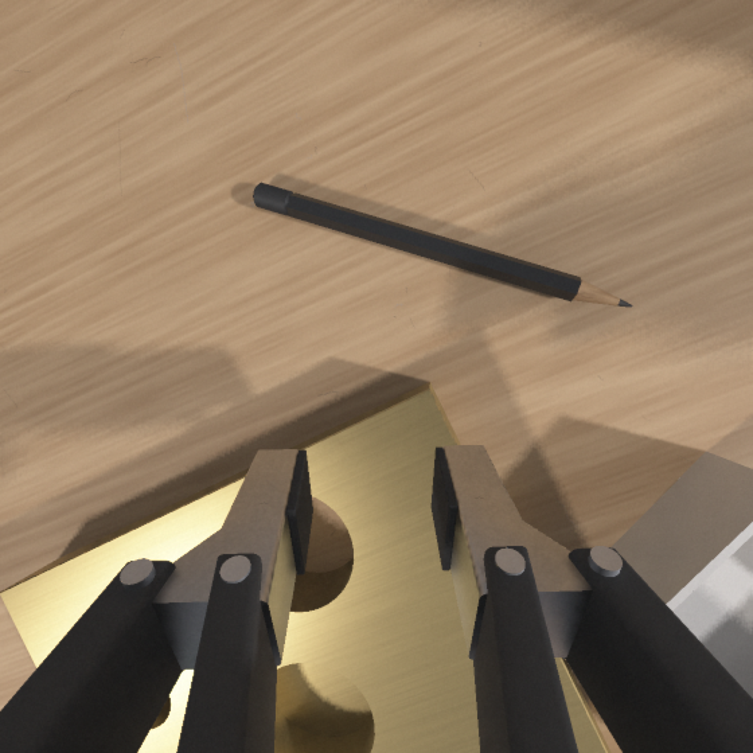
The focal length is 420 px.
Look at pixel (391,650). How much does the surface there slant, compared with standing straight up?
90 degrees.
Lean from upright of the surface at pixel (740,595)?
90 degrees.
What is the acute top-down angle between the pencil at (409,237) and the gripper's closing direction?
19 degrees.
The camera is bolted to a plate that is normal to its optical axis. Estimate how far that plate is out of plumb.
82 degrees.
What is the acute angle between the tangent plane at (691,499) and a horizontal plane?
90 degrees.
